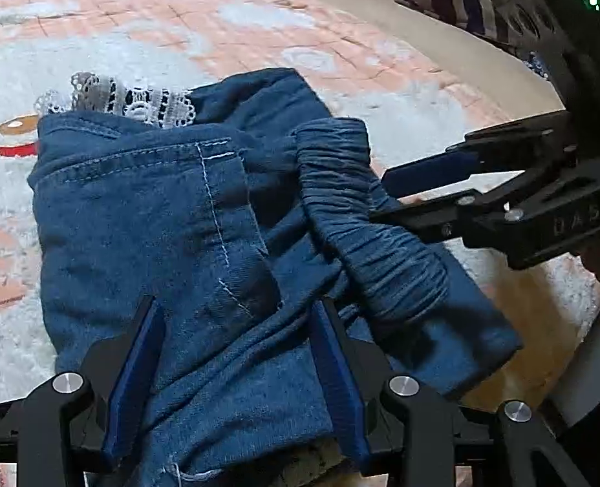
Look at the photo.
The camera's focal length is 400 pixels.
<question>in the picture how much farther away the spot at (87, 192) is than the spot at (165, 376)</question>
<answer>1.1 in</answer>
<question>Does the camera see the spot at (522, 406) from a shorter distance than the spot at (514, 150)?</question>
<answer>Yes</answer>
<question>At what distance from the camera does the spot at (161, 272) appear?</question>
<answer>4.6 in</answer>
<question>Quick one: the spot at (329, 192) or the spot at (189, 207), which is farther out from the camera?</question>
<answer>The spot at (329, 192)</answer>
